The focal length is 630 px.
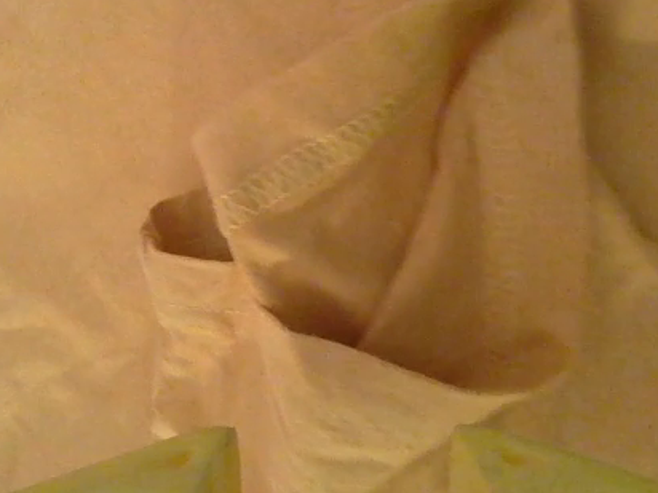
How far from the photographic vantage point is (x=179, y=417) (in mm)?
199

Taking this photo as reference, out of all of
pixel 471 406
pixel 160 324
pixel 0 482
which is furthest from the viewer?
pixel 0 482

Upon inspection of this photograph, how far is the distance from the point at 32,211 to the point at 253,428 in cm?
11.1

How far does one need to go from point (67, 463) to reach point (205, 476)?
0.181m

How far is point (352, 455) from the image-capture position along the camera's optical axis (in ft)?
0.478

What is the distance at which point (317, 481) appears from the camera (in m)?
0.152

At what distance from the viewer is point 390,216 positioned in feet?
0.498

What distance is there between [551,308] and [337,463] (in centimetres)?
6.1

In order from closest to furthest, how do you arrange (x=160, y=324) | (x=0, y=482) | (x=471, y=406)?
(x=471, y=406)
(x=160, y=324)
(x=0, y=482)

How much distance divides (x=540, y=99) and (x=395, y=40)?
0.035 metres

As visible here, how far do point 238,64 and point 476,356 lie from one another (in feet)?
0.330

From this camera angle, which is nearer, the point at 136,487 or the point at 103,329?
the point at 136,487

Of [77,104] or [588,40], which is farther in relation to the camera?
[77,104]

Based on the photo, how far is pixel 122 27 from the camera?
19.0 cm

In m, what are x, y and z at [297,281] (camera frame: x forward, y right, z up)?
(0.148, -0.007, -0.008)

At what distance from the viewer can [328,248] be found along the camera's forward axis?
148 millimetres

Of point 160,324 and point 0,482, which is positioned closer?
point 160,324

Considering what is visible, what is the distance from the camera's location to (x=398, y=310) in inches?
5.88

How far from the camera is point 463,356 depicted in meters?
0.151

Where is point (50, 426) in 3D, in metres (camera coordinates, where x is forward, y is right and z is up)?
(0.232, -0.102, -0.066)

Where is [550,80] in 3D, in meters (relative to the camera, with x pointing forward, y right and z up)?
(0.137, 0.049, 0.037)

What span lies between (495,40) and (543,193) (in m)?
0.037

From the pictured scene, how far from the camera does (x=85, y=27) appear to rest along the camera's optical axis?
0.196 meters
